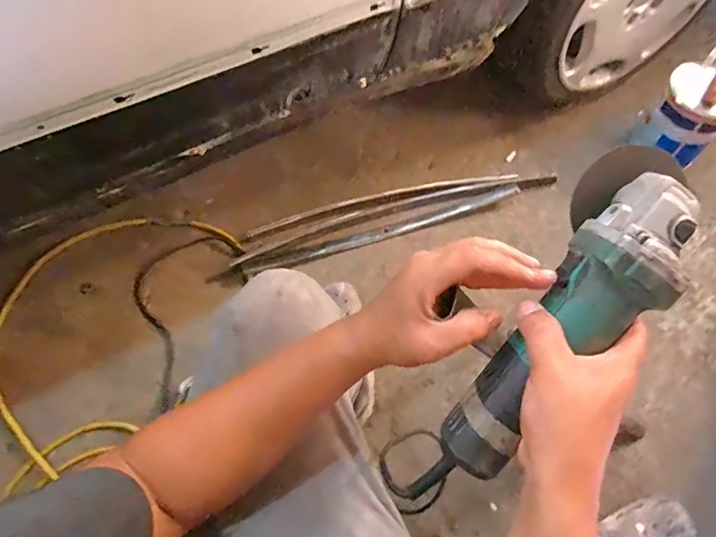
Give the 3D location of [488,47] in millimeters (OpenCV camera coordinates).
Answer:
(284, -483, 971)

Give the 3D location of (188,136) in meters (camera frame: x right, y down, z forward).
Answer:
(-0.278, -0.221, 0.779)

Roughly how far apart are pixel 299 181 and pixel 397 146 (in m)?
0.263

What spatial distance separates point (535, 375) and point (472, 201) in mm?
876

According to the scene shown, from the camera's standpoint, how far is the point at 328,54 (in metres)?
0.756

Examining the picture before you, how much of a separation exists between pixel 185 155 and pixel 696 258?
1163 mm

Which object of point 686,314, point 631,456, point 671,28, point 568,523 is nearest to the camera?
point 568,523

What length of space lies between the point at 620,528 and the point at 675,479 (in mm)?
175

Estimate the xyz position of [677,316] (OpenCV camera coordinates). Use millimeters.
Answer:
(727, 106, 1018)

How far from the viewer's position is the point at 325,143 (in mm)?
1134

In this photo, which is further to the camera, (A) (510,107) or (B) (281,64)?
(A) (510,107)

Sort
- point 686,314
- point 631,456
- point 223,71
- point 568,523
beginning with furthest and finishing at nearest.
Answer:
point 686,314, point 631,456, point 223,71, point 568,523

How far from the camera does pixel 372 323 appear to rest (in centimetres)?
37.1

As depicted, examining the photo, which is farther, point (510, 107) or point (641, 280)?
point (510, 107)

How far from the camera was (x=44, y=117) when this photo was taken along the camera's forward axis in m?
0.634

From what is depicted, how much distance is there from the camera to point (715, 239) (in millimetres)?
1076

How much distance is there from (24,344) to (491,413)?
1126 mm

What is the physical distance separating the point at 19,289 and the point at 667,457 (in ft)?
4.677

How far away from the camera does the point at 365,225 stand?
3.669 ft

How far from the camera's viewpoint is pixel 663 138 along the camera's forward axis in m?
1.134

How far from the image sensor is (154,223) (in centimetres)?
117.6

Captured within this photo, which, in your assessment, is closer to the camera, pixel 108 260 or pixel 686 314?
pixel 686 314

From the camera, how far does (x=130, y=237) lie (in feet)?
3.832
